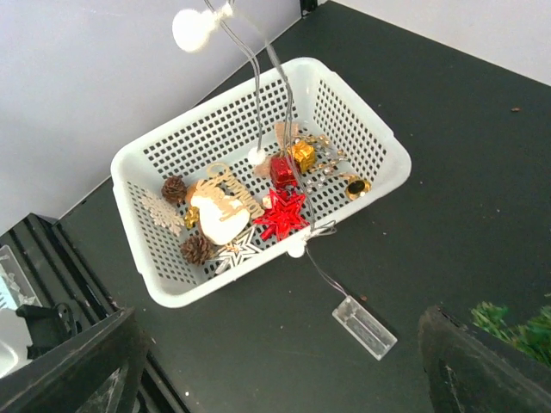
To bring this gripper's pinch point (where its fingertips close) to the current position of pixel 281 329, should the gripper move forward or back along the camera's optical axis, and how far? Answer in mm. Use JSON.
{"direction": "forward", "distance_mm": 345}

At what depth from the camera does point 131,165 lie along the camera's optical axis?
0.495 metres

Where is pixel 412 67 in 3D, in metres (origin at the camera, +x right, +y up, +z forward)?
(0.254, 0.253, 0.604)

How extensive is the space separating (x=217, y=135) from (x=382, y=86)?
306mm

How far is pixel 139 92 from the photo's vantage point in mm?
613

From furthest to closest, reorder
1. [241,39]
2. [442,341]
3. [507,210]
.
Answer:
[241,39] > [507,210] > [442,341]

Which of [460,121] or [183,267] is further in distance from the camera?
[460,121]

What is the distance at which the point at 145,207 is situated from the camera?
0.473 metres

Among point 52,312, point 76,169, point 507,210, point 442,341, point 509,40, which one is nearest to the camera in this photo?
point 442,341

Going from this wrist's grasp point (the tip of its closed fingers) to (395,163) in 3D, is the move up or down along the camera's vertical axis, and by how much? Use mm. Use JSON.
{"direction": "up", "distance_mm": 87}

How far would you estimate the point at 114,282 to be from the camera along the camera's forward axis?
1.693ft

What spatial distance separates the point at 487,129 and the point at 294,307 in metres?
0.404

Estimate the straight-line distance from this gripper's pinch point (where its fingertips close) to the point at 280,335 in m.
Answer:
0.366

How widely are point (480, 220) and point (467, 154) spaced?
0.363 feet

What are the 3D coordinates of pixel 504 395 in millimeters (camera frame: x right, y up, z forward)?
(42, -34, 60)

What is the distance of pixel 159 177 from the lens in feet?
1.766

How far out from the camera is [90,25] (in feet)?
1.624

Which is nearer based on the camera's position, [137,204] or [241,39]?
[137,204]

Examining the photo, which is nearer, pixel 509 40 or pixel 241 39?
pixel 509 40

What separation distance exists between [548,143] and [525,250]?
0.592 ft

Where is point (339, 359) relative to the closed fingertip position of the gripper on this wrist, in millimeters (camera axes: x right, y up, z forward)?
(80, -153, 315)

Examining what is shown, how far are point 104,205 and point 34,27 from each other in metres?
0.278

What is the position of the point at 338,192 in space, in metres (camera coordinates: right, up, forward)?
(0.100, 0.023, 0.507)

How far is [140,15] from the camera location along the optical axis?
1.761 ft

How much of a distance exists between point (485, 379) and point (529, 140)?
0.566 metres

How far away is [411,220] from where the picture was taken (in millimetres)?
474

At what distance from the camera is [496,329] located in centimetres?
24.7
